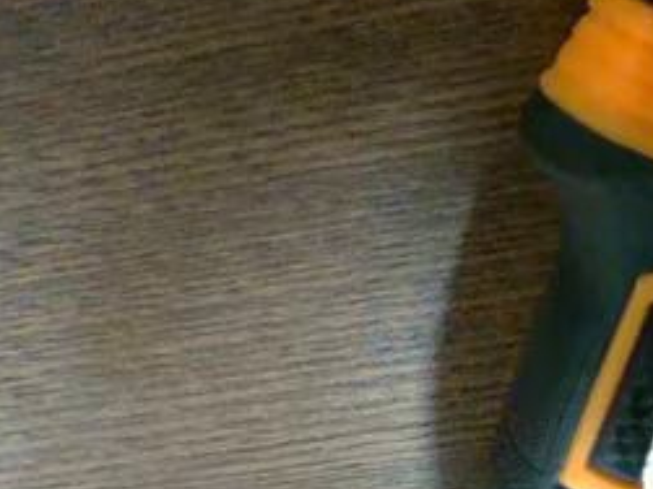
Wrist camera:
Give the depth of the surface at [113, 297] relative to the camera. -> ~103 millimeters
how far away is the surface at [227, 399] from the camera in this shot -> ~109 millimeters
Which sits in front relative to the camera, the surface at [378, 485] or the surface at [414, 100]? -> The surface at [414, 100]
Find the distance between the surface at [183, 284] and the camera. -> ~102 millimeters
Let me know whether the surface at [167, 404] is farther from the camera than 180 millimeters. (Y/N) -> N
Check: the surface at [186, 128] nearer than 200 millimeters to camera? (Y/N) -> Y
